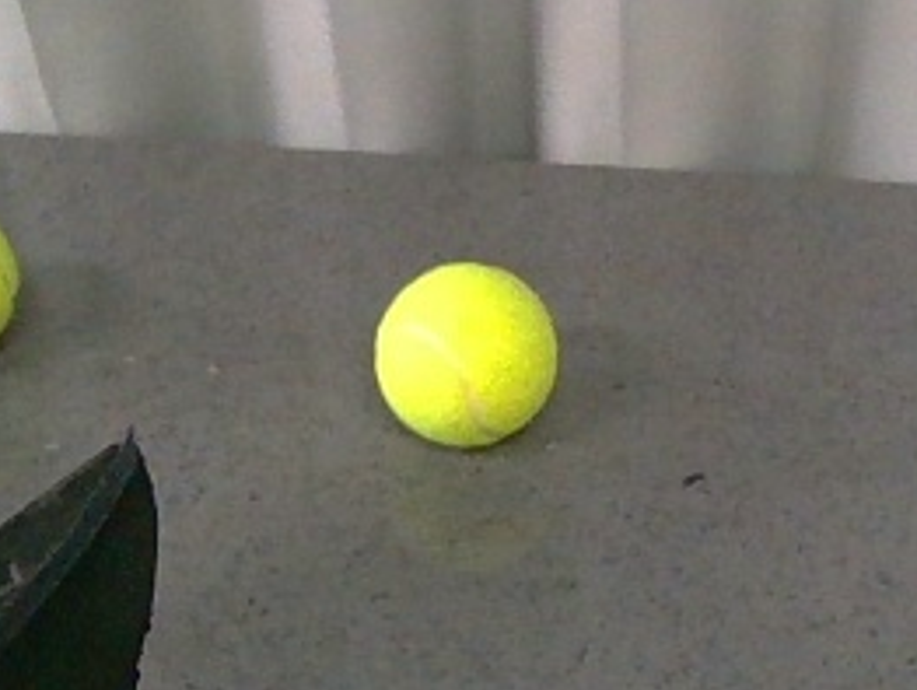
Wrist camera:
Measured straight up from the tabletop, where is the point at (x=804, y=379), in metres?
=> Its height is 0.000 metres.
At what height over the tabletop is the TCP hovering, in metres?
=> The drop is 0.280 metres.
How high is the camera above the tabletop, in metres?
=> It's 0.348 metres up.
